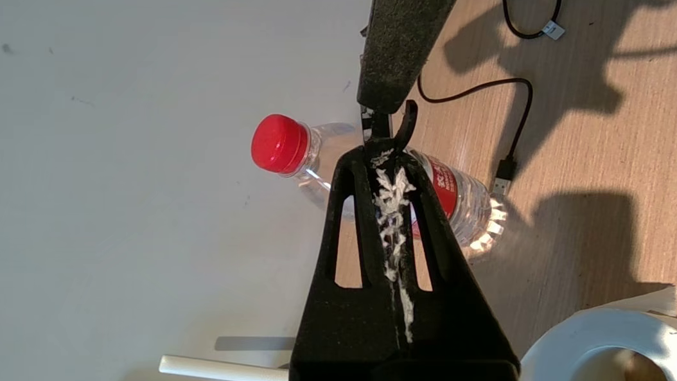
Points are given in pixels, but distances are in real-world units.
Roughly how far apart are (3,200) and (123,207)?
0.262 feet

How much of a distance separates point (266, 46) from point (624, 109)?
0.320 metres

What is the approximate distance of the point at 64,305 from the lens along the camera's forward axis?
0.335m

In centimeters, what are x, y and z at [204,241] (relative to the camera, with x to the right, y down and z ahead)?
(-12.9, 4.9, 40.3)

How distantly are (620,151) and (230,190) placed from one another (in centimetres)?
33.3

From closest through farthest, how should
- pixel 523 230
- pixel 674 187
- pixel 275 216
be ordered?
1. pixel 674 187
2. pixel 523 230
3. pixel 275 216

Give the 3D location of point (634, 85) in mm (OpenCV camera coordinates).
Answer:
(218, -77, 301)

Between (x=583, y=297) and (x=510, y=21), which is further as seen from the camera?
(x=510, y=21)

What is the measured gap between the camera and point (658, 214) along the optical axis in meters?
0.273

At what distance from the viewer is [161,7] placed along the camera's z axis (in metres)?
0.356

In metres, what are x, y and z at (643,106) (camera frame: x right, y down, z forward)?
(0.219, -0.060, 0.294)

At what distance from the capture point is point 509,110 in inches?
14.78

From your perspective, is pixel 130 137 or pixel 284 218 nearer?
pixel 130 137

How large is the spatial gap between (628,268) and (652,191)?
5.5 cm

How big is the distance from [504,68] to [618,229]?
179mm

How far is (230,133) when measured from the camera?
1.336 feet

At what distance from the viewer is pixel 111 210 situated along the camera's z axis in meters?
0.349

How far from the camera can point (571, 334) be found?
0.656 feet

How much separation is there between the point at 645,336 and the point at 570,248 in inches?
5.44

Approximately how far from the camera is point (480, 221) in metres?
0.343

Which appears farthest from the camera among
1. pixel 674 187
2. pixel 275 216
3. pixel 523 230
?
pixel 275 216

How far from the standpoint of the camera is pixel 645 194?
0.922 ft

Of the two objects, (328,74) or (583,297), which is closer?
(583,297)
